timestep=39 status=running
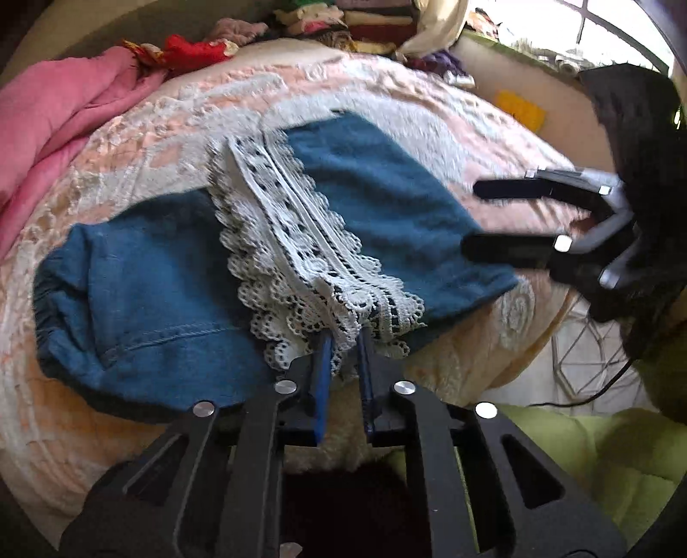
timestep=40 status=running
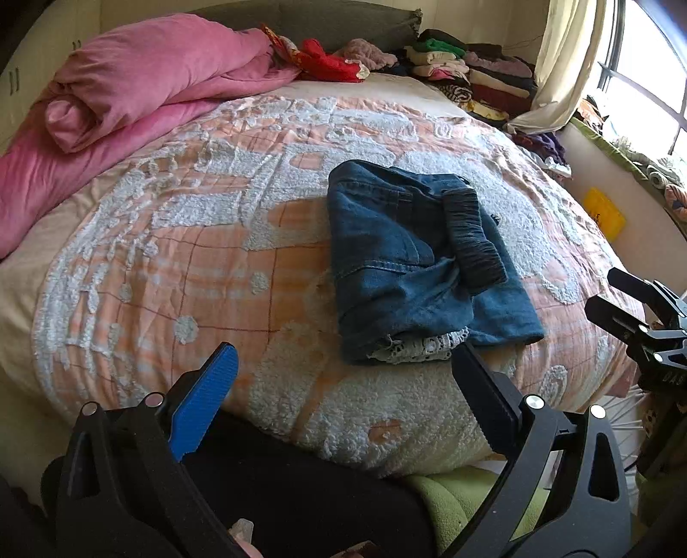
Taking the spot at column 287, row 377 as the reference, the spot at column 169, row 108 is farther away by 24.1 centimetres.
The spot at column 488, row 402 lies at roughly 7.1 centimetres from the camera.
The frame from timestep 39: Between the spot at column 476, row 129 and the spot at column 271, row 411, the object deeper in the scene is the spot at column 476, row 129.
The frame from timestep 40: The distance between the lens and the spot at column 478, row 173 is 40.4 centimetres.
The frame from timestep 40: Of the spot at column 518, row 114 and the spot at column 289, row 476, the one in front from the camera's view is the spot at column 289, row 476.
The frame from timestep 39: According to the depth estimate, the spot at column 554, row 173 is 14.1 centimetres from the camera.
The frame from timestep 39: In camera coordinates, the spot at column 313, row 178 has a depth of 18.5 centimetres.
